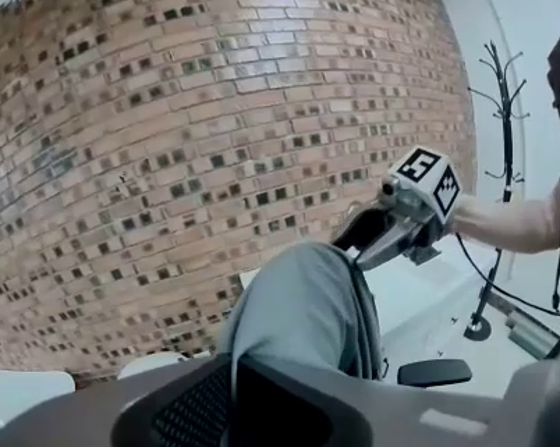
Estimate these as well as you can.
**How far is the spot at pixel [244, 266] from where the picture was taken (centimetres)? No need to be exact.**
It's roughly 88 centimetres from the lens.

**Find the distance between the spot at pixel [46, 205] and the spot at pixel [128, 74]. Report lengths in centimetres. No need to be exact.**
approx 60 centimetres

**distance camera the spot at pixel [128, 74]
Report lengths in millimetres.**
Roughly 553 millimetres.

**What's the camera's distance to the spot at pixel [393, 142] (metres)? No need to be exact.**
Roughly 1.02 metres from the viewpoint.

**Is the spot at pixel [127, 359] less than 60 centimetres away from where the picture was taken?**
No

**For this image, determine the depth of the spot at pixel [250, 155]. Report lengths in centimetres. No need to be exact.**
It's 78 centimetres away.

